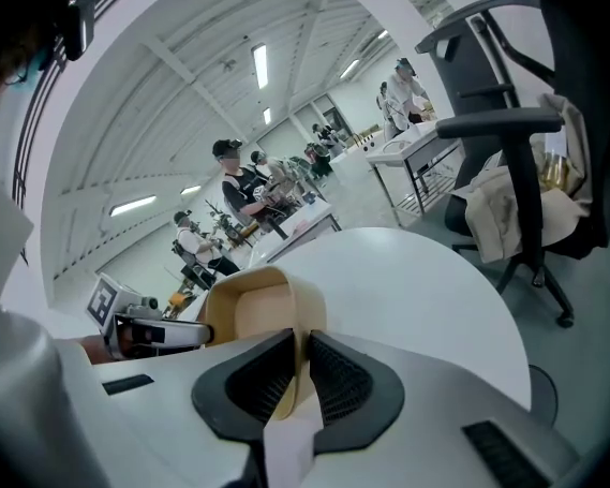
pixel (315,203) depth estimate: 1.192 m
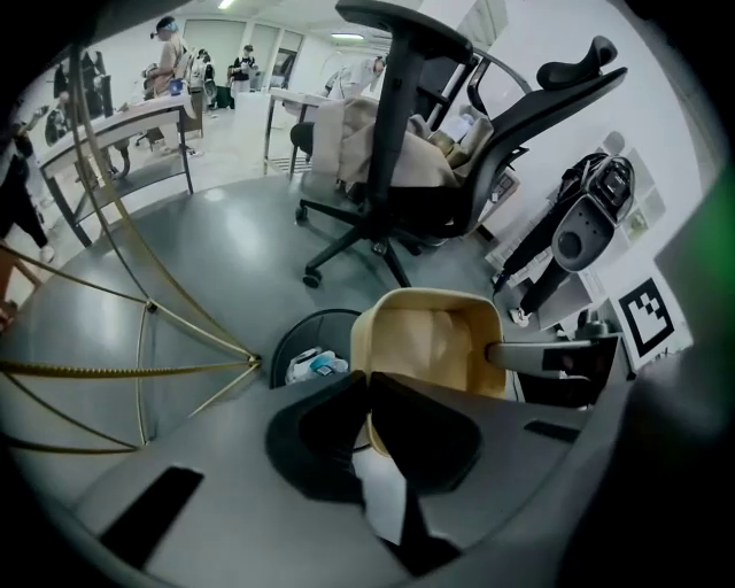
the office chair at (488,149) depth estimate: 0.254 m
